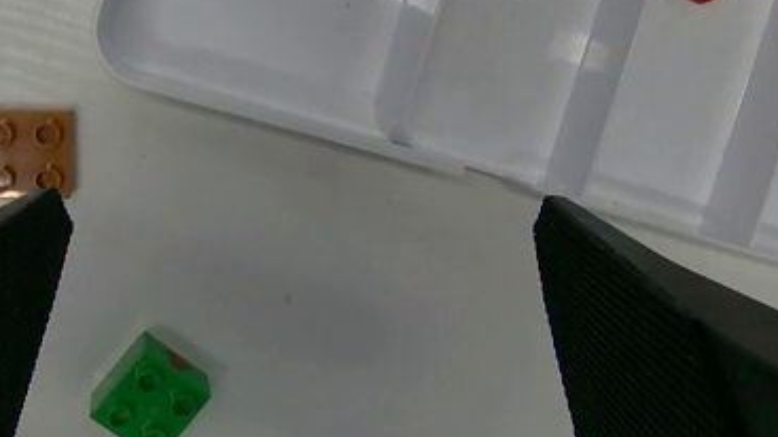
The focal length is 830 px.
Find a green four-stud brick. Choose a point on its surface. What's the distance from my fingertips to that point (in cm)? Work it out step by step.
Where the fingertips would meet: pixel (296, 208), depth ≈ 14.9 cm
Green four-stud brick: pixel (151, 395), depth ≈ 29.8 cm
Forward = object depth - fingertip depth = 29.8 - 14.9 = 14.9 cm
Right of the fingertips ≈ -5.8 cm
Down from the fingertips ≈ 8.6 cm
Distance = √(forward² + right² + down²) = √(14.9² + (-5.8)² + 8.6²) = 18.2 cm
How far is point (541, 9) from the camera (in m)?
0.331
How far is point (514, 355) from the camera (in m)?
0.351
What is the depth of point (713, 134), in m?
0.356
